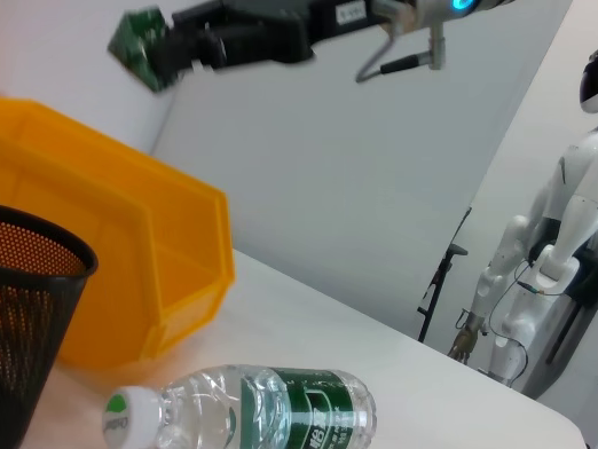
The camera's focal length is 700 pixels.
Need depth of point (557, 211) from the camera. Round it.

Approximately 200 cm.

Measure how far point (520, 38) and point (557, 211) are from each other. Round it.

Approximately 129 cm.

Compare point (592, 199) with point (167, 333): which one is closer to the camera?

Point (167, 333).

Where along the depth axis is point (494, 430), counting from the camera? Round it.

Approximately 66 cm.

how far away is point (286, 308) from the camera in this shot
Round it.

Approximately 74 cm.

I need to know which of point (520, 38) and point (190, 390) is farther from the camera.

Point (520, 38).

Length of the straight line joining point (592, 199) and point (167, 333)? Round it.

Approximately 162 cm.

